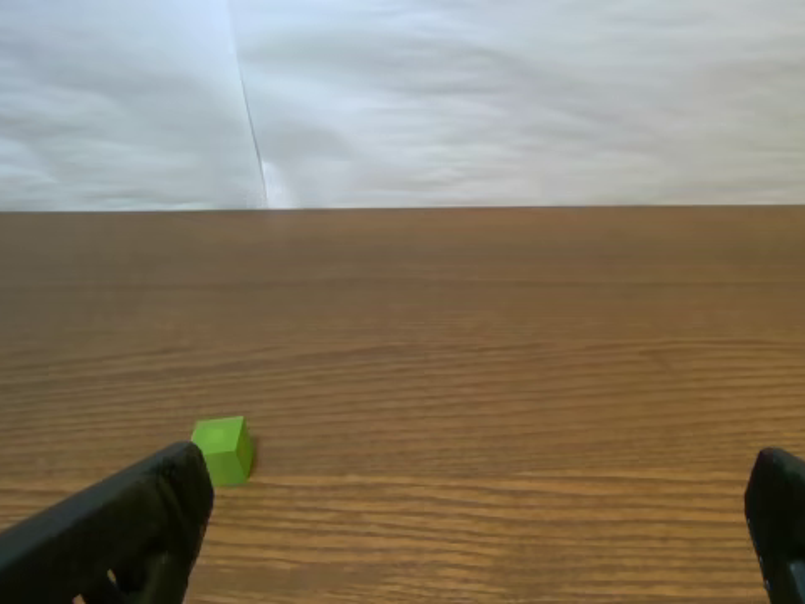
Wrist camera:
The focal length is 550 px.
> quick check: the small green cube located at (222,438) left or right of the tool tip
left
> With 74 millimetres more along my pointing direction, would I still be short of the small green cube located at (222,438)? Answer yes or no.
yes
